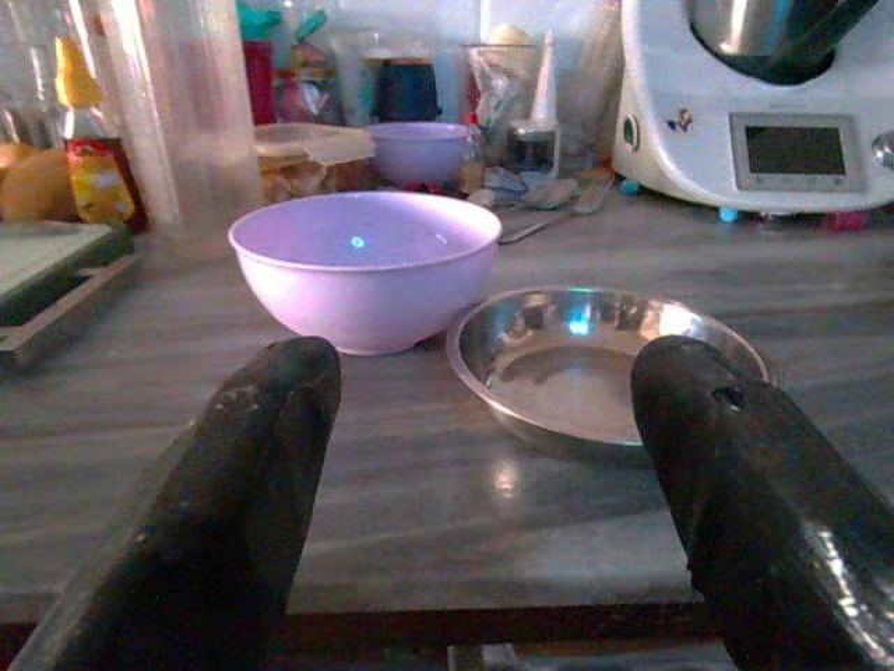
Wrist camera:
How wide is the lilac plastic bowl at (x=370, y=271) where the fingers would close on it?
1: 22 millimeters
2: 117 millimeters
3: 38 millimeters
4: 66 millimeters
2
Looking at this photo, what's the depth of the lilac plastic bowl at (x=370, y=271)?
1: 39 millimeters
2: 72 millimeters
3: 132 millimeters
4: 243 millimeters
4
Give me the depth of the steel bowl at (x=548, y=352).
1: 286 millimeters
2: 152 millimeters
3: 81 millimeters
1
